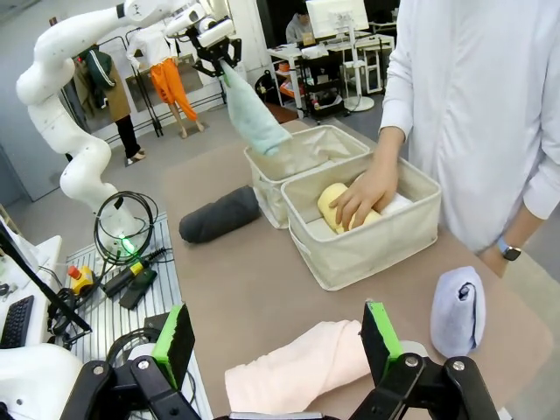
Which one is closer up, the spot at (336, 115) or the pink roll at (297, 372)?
the pink roll at (297, 372)

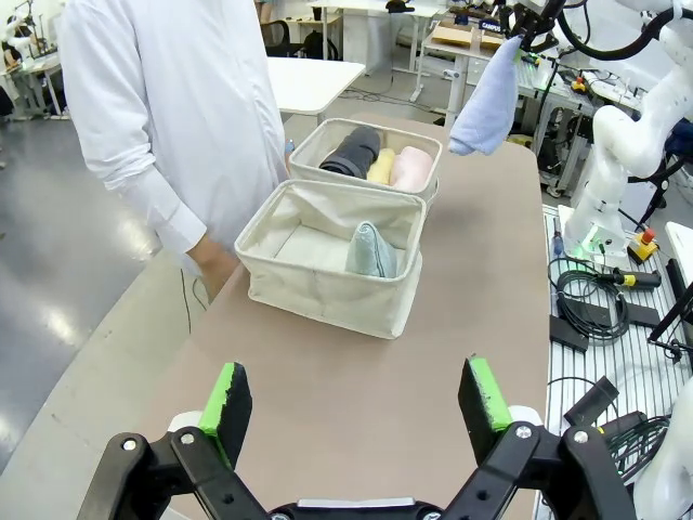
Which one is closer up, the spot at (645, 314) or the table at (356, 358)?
the table at (356, 358)

